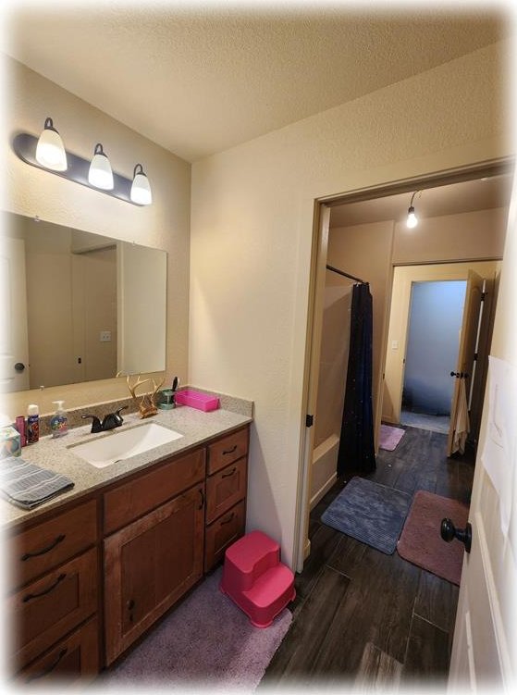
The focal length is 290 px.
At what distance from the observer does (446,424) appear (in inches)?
171

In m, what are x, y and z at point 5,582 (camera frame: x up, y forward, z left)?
(-0.70, 0.85, 0.75)

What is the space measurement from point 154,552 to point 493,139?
7.15 ft

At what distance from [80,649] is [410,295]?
15.0 feet

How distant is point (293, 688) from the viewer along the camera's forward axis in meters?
1.17

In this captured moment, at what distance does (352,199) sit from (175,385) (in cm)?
154

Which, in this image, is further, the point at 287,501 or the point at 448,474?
the point at 448,474

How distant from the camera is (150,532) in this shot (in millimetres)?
1270

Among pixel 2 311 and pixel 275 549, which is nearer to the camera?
pixel 2 311

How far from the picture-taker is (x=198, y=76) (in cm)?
126

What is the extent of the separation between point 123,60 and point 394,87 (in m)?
1.16

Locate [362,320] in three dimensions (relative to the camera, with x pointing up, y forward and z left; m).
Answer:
(0.26, 2.74, -0.99)

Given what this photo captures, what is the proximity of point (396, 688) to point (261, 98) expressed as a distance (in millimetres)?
2666

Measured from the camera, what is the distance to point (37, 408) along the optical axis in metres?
1.33

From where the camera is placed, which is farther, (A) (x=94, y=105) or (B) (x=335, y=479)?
(B) (x=335, y=479)

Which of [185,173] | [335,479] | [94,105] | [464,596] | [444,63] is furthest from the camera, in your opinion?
[335,479]

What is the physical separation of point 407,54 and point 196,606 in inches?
105

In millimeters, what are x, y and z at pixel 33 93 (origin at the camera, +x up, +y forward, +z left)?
(1128, 1267, 997)

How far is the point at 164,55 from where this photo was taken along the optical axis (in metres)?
1.17

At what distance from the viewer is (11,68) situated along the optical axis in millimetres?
1199

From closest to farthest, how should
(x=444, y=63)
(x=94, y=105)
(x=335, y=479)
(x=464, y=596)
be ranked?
(x=464, y=596)
(x=444, y=63)
(x=94, y=105)
(x=335, y=479)

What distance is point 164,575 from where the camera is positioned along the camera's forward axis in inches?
53.4

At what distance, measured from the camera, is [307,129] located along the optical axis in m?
1.49
